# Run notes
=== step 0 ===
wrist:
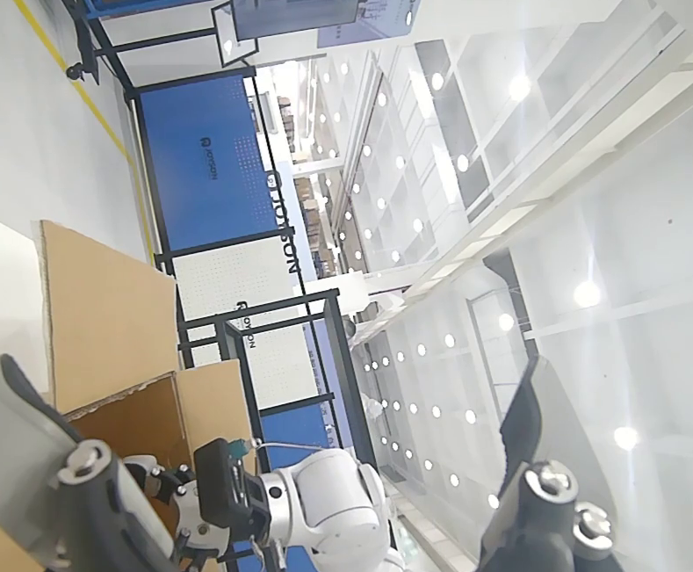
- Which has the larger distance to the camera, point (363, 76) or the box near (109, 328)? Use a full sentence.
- Between point (363, 76) and the box near (109, 328), the more distant from the lens is point (363, 76).
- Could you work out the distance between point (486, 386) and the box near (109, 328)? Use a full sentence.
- The distance of point (486, 386) from the box near (109, 328) is about 6.06 meters.
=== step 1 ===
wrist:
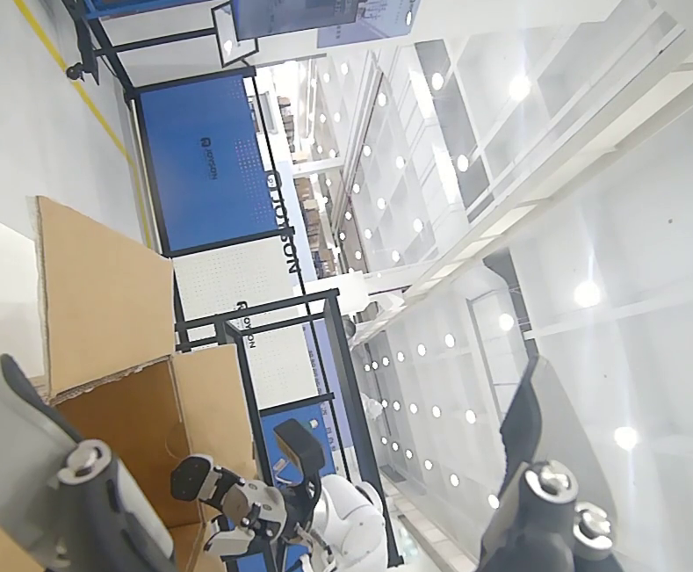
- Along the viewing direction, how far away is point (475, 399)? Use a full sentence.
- The camera sees point (475, 399) at a depth of 5.91 meters.
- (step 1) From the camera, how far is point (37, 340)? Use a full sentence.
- From the lens, point (37, 340) is about 0.49 meters away.
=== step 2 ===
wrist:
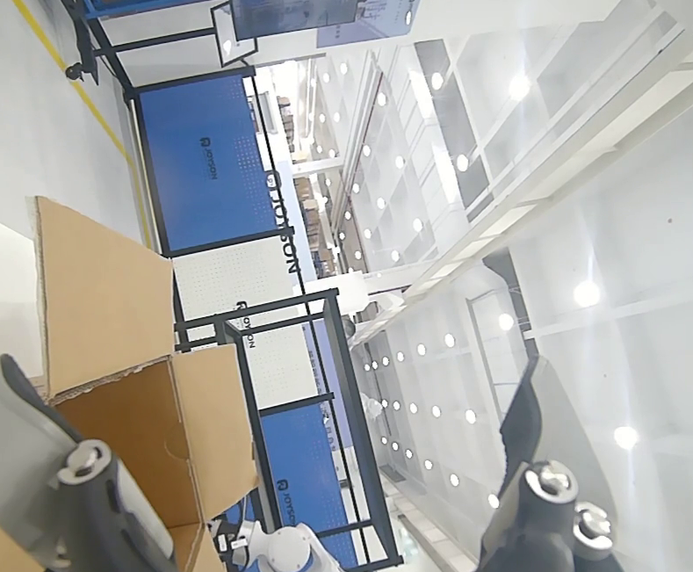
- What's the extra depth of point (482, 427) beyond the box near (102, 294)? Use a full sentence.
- How much farther point (482, 427) is than the box near (102, 294) from the camera: 5.36 meters.
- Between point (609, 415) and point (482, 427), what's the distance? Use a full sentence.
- Measured point to point, point (609, 415) and point (482, 427) are 1.67 meters apart.
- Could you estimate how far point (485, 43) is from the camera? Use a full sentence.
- In camera coordinates, point (485, 43) has a depth of 4.90 meters.
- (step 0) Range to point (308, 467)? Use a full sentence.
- The depth at point (308, 467) is 0.45 meters.
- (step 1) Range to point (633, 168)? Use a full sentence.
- Along the camera's viewing axis, point (633, 168) is 4.49 meters out.
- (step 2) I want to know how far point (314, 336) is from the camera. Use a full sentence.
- Relative to the camera, point (314, 336) sits at a depth of 3.24 meters.
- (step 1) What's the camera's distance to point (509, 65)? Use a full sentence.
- As far as I can tell, point (509, 65) is 4.96 meters from the camera.
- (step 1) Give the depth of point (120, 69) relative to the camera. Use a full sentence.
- Seen from the camera, point (120, 69) lies at a depth of 3.36 meters.
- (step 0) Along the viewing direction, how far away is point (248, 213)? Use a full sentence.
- The distance from the camera to point (248, 213) comes out to 3.47 meters.
